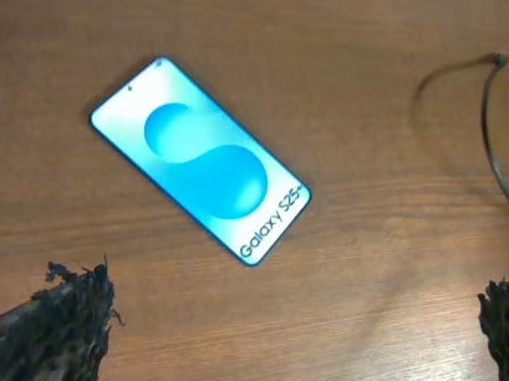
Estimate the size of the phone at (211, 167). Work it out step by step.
Physical size ≈ 15.7 cm
Endpoints: (123, 86), (282, 232)
Apparent size = sqrt((282 - 123)^2 + (232 - 86)^2) = 216 px
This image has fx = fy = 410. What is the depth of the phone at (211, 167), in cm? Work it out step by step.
Depth = focal length * physical size / apparent size = 410 * 15.7 / 216 = 29.8 cm
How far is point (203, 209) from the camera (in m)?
0.29
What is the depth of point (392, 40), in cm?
39.0
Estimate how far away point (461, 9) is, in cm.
43.1
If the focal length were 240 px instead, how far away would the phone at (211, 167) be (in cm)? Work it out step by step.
Depth = focal length * physical size / apparent size = 240 * 15.7 / 216 = 17.4 cm
